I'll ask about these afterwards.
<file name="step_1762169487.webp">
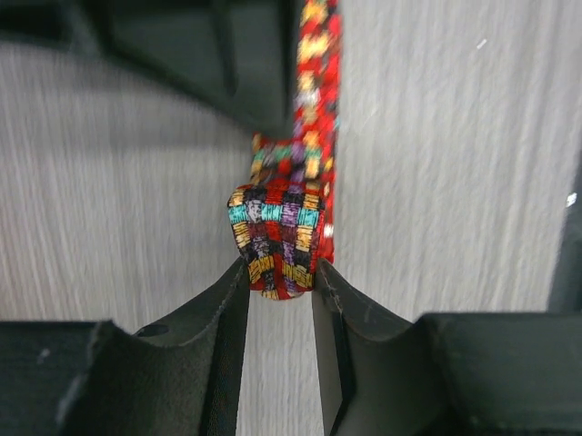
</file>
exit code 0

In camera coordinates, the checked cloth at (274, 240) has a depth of 12.5 cm.
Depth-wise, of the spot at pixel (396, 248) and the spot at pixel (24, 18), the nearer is the spot at pixel (24, 18).
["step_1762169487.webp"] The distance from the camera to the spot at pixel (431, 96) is 17.0 cm.
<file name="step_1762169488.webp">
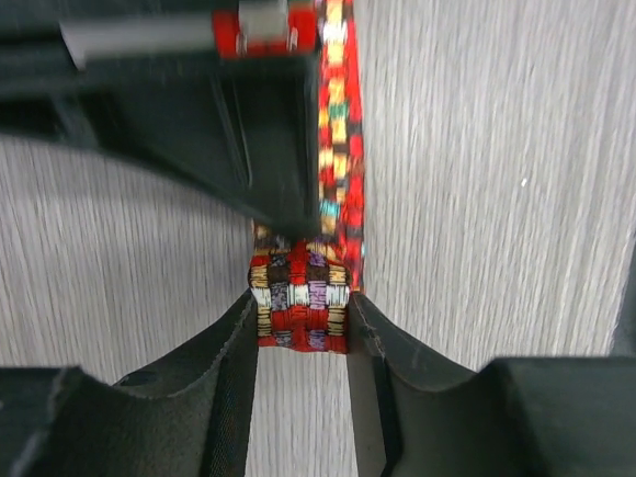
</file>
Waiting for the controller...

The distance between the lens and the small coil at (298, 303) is 13.9 cm.
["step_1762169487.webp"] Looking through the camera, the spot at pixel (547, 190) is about 18.2 cm away.
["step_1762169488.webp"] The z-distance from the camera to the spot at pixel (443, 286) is 19.3 cm.
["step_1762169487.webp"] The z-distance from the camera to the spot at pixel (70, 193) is 18.1 cm.
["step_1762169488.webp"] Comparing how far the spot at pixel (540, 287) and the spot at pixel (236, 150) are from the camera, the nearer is the spot at pixel (236, 150).
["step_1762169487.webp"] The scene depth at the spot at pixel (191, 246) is 18.7 cm.
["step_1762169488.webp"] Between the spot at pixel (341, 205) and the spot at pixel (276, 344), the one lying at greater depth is the spot at pixel (341, 205).
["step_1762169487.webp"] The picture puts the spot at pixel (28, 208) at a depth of 18.2 cm.
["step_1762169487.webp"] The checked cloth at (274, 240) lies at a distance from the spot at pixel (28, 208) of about 14.2 cm.
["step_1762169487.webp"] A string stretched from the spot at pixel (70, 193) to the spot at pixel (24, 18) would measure 10.6 cm.
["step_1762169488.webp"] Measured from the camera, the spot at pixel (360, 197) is 17.2 cm away.
